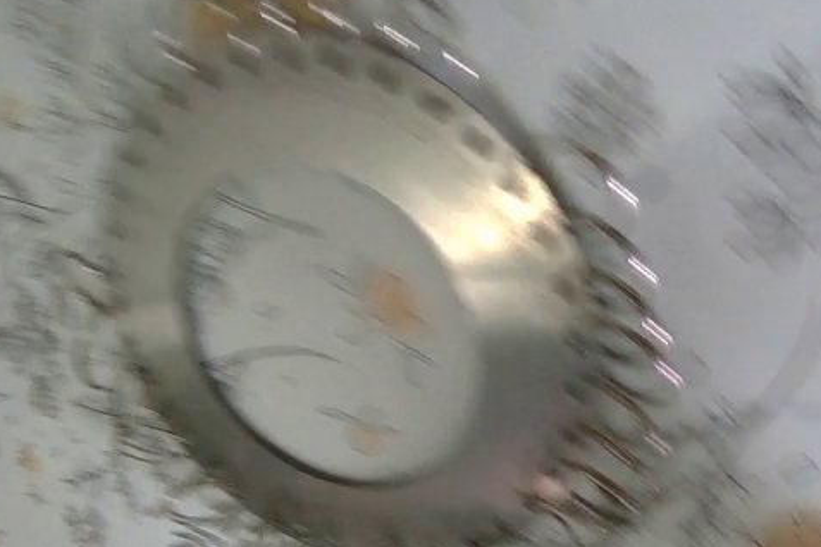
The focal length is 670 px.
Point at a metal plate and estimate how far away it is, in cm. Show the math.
Pixel: (350, 264)
Edges: (332, 38), (373, 544)
Apparent size = √((373 - 332)² + (544 - 38)²) = 508 px
Real size ≈ 13.2 cm
Distance from the camera = focal length · real size / apparent size = 670 · 13.2 / 508 = 17.4 cm
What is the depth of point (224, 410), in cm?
19.4
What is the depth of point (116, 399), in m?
0.213
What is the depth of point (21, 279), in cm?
20.9
